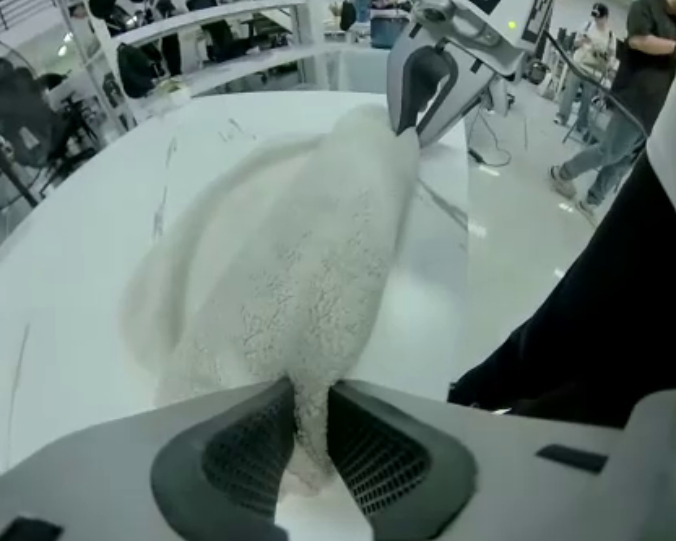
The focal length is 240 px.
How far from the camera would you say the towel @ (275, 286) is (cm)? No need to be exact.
14 cm

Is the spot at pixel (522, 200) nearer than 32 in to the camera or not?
No

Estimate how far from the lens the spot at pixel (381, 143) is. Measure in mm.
214 mm

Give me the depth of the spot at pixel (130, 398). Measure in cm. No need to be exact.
12 cm

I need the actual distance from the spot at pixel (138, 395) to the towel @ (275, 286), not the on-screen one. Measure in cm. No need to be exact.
12 cm

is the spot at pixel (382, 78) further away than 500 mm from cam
Yes

